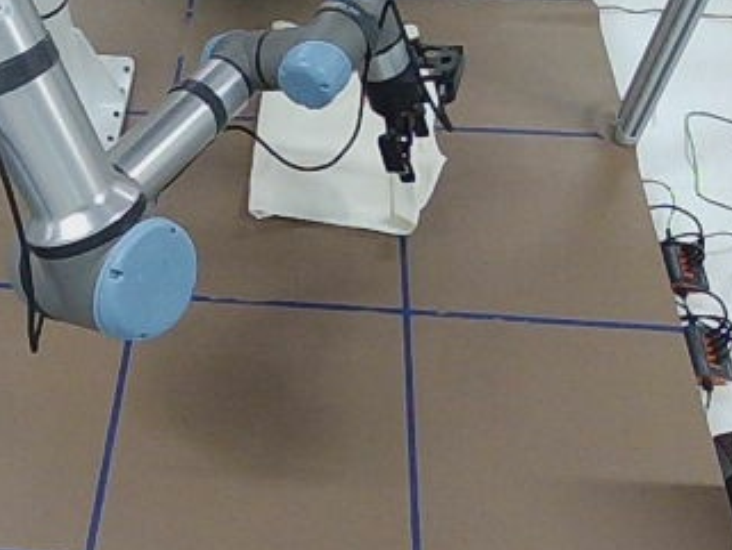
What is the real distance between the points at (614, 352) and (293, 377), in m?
0.461
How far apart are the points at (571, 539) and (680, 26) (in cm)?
77.1
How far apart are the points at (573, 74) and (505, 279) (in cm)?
52.9
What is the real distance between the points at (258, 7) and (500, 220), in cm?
67.7
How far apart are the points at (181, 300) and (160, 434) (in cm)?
36.3
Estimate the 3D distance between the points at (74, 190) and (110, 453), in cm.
47.4
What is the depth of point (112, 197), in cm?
74.5
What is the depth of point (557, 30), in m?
1.628
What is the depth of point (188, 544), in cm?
103.5
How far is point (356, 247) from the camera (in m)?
1.309
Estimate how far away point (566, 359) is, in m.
1.194
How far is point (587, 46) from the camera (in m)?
1.606
